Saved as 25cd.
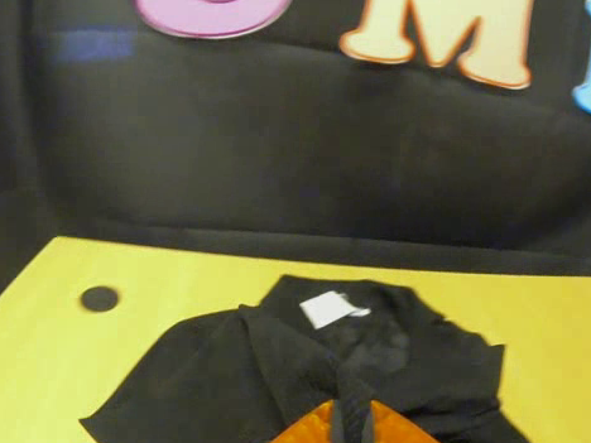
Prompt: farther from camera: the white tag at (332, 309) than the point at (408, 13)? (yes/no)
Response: no

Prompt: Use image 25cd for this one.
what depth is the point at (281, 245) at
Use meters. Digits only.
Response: 0.661

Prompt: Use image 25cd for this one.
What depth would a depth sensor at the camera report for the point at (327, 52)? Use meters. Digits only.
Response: 0.550

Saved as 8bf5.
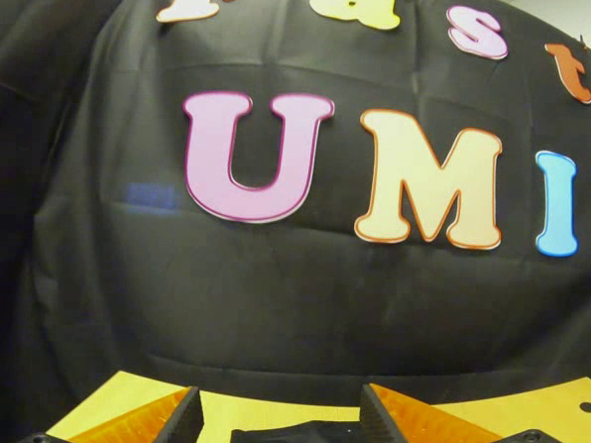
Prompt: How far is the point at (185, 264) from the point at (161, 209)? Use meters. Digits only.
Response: 0.132

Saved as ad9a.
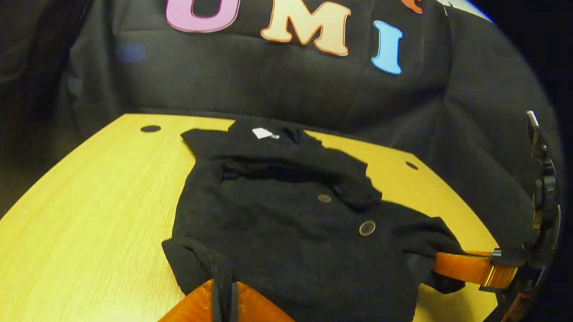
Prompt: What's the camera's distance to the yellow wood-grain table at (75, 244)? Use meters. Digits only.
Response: 0.144

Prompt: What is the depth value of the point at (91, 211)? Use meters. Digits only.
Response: 0.196

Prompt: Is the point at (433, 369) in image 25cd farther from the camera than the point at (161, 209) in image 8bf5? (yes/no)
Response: no

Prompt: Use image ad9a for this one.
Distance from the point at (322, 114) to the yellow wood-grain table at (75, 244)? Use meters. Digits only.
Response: 0.815

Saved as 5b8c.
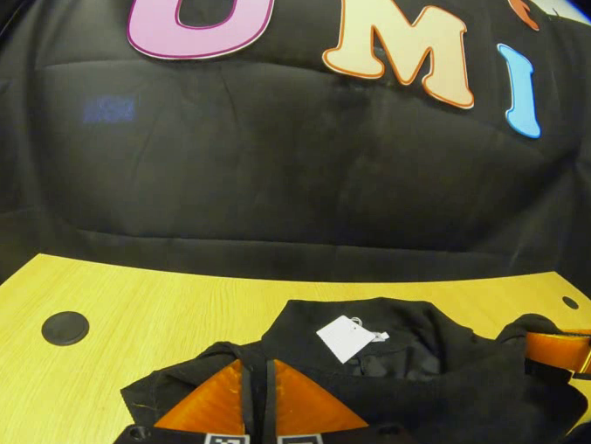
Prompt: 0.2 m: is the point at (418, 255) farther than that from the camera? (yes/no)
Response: yes

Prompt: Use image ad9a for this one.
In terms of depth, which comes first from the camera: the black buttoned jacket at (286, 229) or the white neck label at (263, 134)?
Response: black buttoned jacket

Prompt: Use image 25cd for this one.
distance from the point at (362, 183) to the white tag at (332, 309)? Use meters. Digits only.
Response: 0.267

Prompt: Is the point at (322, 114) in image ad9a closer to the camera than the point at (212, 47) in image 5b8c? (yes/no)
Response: no

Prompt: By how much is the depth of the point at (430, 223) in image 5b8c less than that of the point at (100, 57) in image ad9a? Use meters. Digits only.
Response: 0.076

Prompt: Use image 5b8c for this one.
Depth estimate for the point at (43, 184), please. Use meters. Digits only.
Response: 0.333

